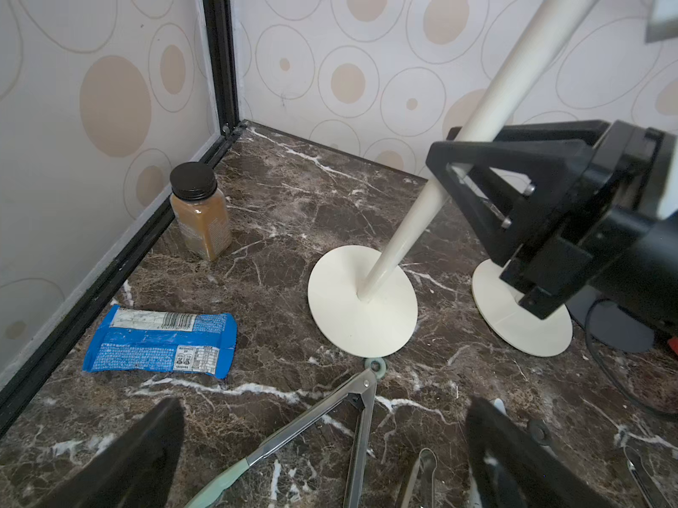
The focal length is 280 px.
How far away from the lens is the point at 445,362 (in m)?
0.338

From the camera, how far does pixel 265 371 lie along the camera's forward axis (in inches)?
11.40

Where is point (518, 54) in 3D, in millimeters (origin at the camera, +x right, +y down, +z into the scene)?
(90, -94, 148)

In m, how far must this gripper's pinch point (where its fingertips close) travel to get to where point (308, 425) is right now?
0.199

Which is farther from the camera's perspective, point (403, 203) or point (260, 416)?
point (403, 203)

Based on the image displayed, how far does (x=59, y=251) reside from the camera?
0.298 m

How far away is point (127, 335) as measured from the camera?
26.7 cm

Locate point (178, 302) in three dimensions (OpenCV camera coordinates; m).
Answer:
(-0.181, 0.051, 0.310)

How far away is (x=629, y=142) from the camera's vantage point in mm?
146

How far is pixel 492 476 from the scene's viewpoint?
0.084m

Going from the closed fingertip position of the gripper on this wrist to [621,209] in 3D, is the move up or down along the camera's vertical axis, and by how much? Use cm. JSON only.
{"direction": "up", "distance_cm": 6.6}

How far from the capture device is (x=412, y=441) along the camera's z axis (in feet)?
0.933

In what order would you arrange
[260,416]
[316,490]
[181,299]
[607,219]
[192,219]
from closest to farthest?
[607,219]
[316,490]
[260,416]
[192,219]
[181,299]

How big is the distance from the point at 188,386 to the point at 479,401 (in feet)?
0.885

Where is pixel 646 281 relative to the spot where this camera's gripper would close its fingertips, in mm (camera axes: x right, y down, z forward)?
(139, -39, 37)

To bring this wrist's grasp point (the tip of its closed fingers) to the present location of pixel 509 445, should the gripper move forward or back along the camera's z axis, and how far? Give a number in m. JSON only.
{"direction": "back", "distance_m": 0.019}

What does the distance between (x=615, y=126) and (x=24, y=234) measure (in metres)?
0.461

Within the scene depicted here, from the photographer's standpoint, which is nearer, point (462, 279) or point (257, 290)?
point (257, 290)

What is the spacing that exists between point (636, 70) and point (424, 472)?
0.540 m

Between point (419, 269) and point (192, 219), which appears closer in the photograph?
point (192, 219)

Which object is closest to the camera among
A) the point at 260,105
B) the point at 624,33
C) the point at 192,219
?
the point at 192,219

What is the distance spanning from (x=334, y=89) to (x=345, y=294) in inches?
13.50

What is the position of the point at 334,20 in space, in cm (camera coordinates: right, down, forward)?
(-0.7, -32.3, 41.9)

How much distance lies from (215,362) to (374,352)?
0.167 metres

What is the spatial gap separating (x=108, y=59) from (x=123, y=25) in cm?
4.2

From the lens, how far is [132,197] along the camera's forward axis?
0.383 metres

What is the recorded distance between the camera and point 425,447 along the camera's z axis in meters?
0.284
